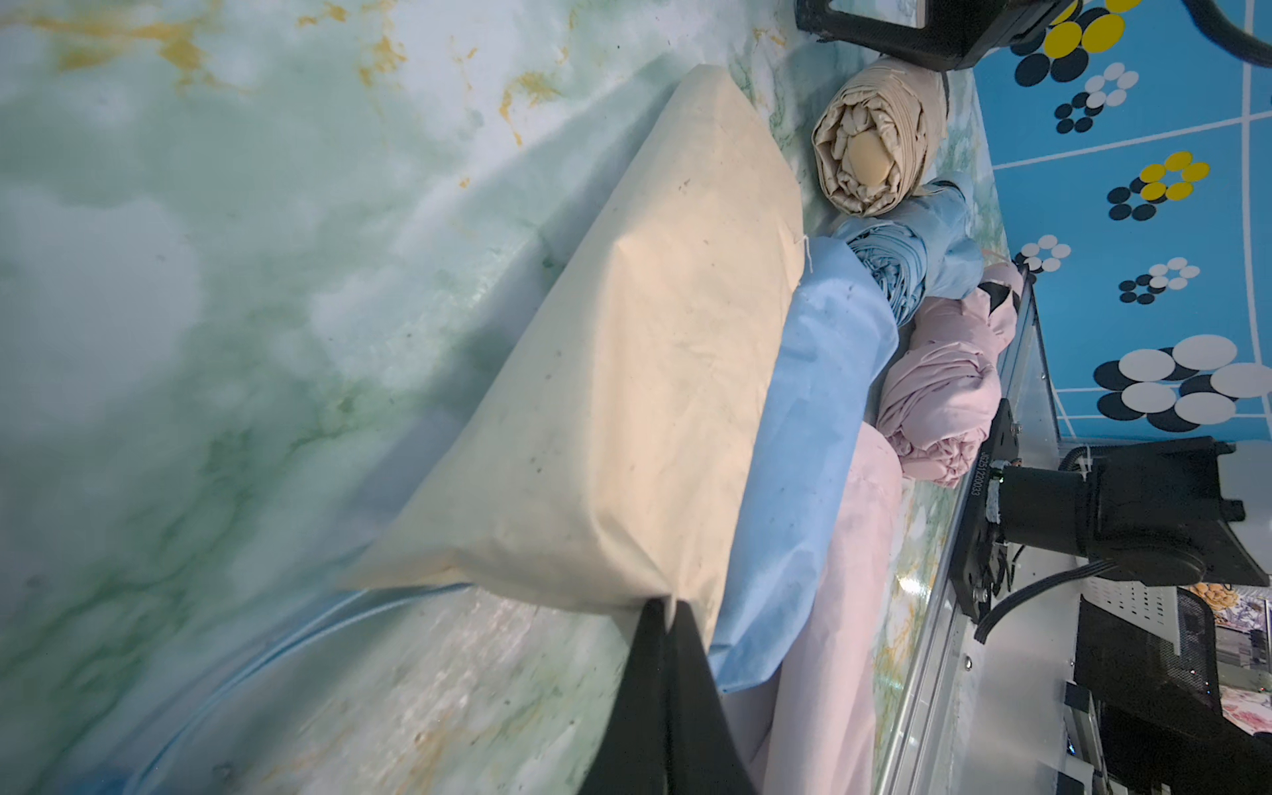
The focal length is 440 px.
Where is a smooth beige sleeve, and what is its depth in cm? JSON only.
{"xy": [620, 385], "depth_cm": 10.0}
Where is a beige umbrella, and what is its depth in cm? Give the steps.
Position in the image: (868, 146)
Edges: (829, 105), (927, 164)
Size in pixels = √((927 − 829)² + (164 − 105)²) = 114 px
Physical size ≈ 5.8 cm
Depth = focal length × physical size ÷ size in pixels = 440 × 5.8 ÷ 114 = 22.4 cm
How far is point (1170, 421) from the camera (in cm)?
58.2
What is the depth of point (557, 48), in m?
0.136
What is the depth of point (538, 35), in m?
0.132
